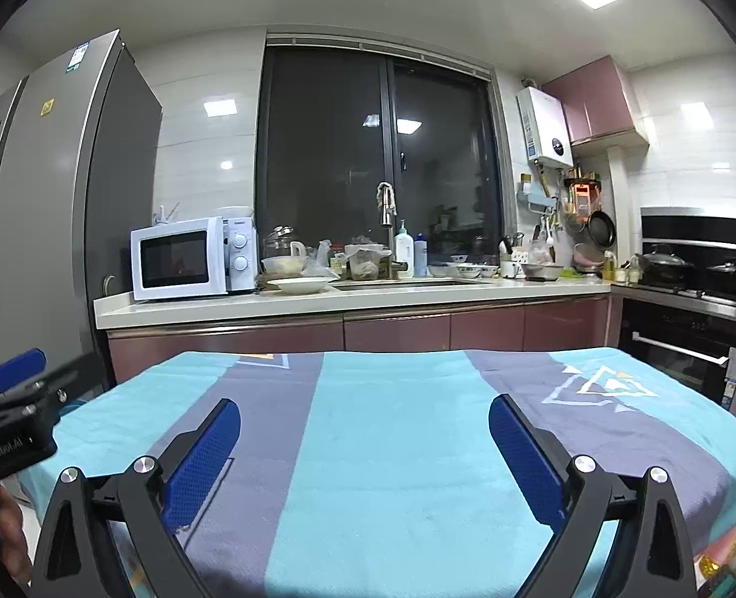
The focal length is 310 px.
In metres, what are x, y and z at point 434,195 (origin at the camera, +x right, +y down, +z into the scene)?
(0.378, -0.588, 1.643)

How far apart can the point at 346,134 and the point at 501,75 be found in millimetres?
1226

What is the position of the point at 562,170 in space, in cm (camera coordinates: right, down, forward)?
(134.0, -91.1, 168.0)

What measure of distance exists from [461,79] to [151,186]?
1933 millimetres

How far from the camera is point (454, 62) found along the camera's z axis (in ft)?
4.92

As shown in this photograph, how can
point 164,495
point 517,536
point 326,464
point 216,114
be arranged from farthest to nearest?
point 216,114 → point 326,464 → point 517,536 → point 164,495

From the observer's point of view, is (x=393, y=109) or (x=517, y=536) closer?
(x=517, y=536)

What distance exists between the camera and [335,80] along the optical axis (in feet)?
4.52

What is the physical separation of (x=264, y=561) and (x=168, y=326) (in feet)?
2.44

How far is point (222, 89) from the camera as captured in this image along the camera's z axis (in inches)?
44.07

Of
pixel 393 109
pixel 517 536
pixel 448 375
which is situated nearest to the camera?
pixel 517 536

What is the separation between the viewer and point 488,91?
5.350ft

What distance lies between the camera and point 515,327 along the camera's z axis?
102.8cm

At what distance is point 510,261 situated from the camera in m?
1.55

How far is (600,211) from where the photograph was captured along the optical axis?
158.7 cm

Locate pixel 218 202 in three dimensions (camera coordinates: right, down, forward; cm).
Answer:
(-65.9, -43.8, 120.0)

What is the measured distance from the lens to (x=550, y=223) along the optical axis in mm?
1672

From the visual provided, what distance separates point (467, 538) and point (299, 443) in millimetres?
193

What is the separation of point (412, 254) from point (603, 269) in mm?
1308

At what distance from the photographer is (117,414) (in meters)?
0.29

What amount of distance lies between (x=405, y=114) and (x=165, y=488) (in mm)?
1863

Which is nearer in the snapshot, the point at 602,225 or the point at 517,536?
the point at 517,536

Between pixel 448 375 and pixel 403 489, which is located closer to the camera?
pixel 403 489
